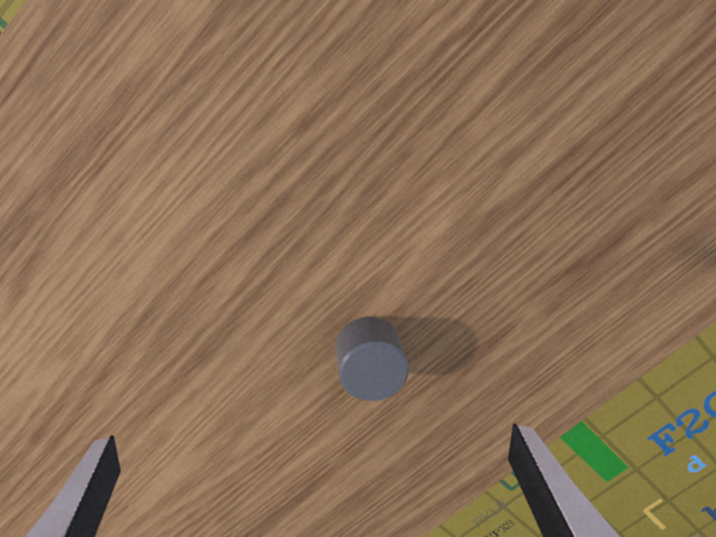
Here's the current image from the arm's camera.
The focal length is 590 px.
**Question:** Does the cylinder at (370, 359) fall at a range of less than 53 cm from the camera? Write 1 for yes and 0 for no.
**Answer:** 1

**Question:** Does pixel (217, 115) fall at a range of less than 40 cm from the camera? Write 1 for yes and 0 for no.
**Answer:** 1

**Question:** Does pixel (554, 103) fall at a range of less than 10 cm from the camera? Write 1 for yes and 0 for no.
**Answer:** 0

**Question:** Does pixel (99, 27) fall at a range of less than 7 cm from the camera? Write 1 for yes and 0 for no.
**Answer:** 0

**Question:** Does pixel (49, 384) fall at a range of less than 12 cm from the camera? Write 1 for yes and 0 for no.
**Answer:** 0

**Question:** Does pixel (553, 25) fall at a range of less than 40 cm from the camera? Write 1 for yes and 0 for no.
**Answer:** 1

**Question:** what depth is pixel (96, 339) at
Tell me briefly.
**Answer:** That's 22.3 cm.

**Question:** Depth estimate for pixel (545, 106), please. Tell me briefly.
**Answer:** 20.6 cm.

